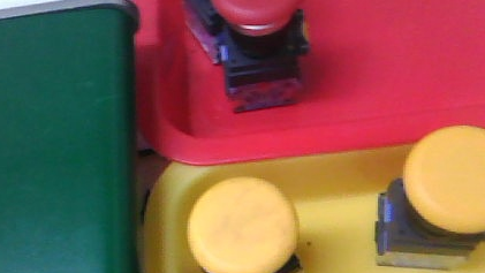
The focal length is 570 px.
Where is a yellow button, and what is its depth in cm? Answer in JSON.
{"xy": [464, 183], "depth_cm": 18.9}
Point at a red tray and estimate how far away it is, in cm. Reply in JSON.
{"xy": [431, 40], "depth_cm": 29.5}
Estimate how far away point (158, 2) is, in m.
0.284
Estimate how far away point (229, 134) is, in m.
0.287
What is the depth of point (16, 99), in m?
0.228
